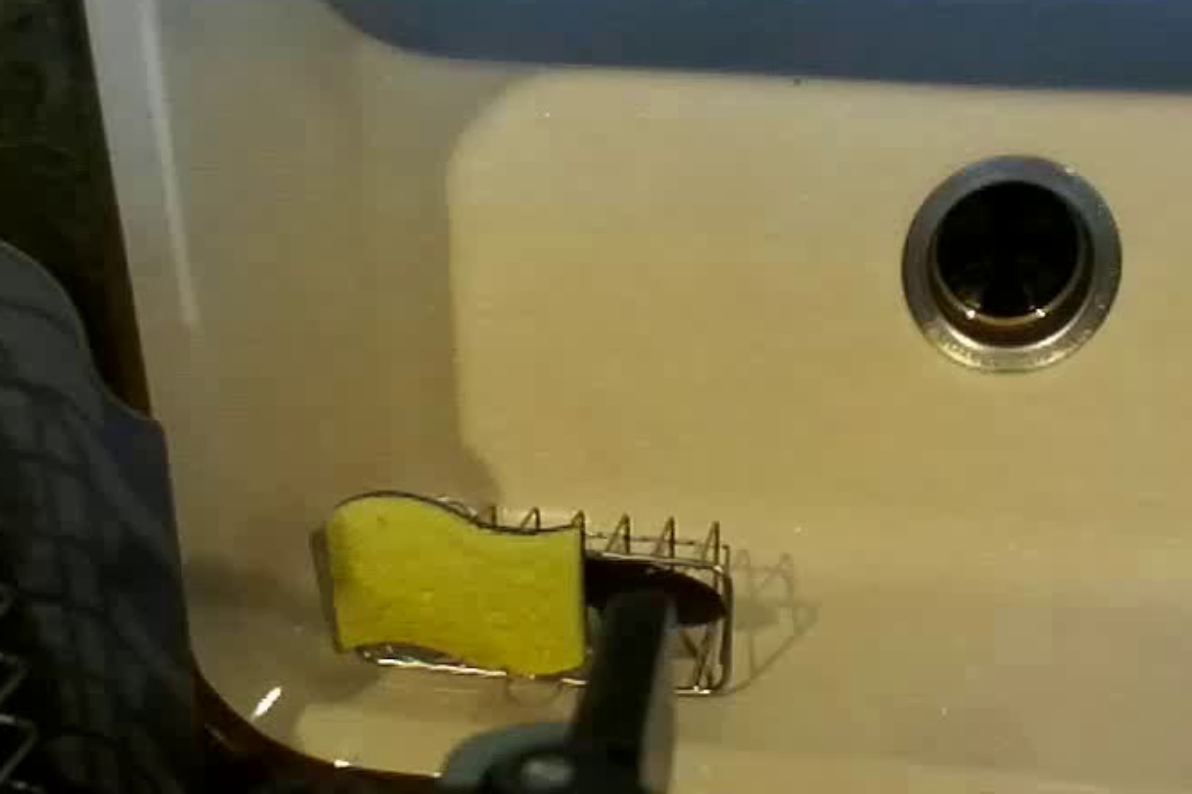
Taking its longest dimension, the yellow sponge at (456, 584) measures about 0.119 meters.
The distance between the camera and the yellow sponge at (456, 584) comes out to 0.606 meters.
